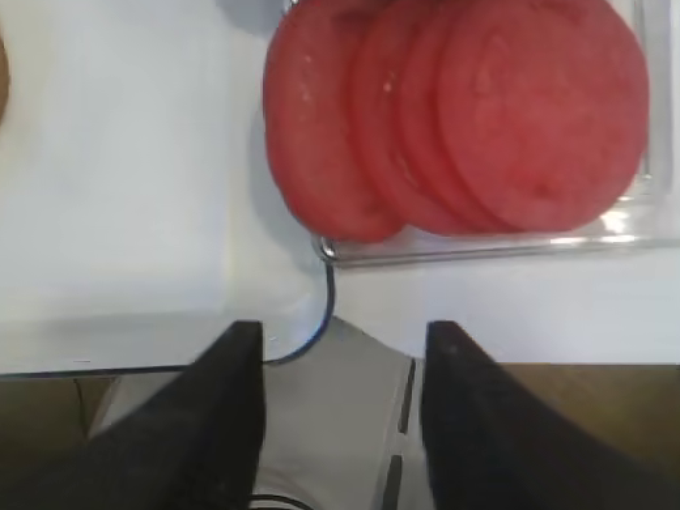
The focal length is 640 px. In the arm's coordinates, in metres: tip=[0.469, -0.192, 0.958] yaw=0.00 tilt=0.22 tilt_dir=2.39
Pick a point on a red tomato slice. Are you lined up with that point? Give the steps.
Red tomato slice: pixel (543, 88)
Where the gripper would land: (395, 229)
Error right in the image ≈ 0.046 m
Error up in the image ≈ 0.053 m
Image right, in the arm's axes = (cos(yaw), sin(yaw)) = (cos(0.00), sin(0.00)) = (1.000, 0.000)
Image up, in the arm's axes = (-sin(yaw), cos(yaw)) = (0.000, 1.000)
Move = error right * image right + error up * image up = 0.046 * (1.000, 0.000) + 0.053 * (0.000, 1.000) = (0.046, 0.053) m
Target = tip + move = (0.469, -0.192) + (0.046, 0.053) = (0.515, -0.139) m
Length of the move = sqrt(0.046^2 + 0.053^2) = 0.070 m
Lined up (within 0.02 m)? 0.070 >= 0.02, so no
